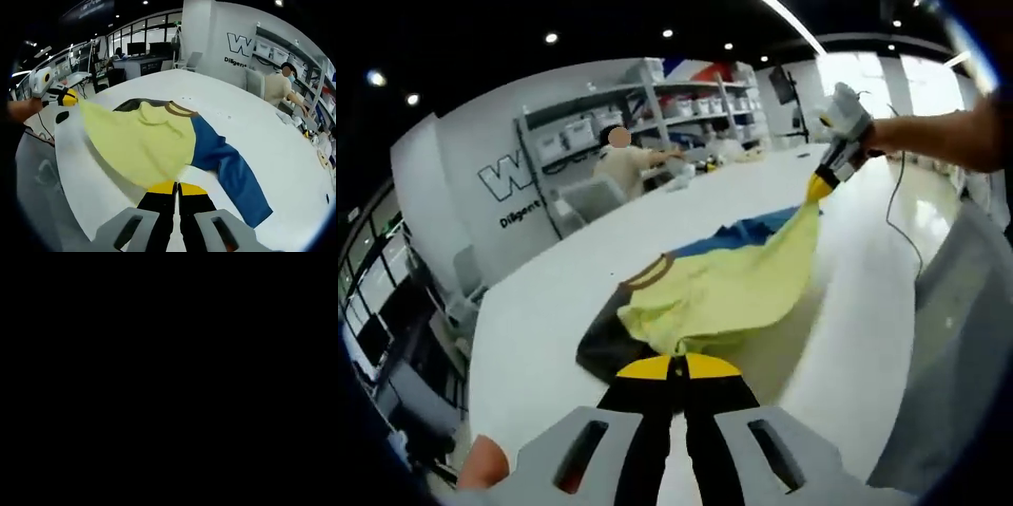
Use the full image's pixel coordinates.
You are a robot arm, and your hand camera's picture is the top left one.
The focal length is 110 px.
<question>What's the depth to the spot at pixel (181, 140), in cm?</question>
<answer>It's roughly 30.4 cm from the lens.</answer>
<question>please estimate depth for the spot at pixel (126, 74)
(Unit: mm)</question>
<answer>2136 mm or so.</answer>
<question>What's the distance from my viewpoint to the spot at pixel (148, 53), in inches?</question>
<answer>Roughly 106.9 in from the viewpoint.</answer>
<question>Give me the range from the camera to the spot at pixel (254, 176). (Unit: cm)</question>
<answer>Looks like 22.7 cm.</answer>
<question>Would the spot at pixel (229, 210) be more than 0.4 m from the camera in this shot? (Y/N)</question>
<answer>N.</answer>
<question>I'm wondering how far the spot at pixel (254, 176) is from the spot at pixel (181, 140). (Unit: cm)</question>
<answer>Around 23.5 cm, point to point.</answer>
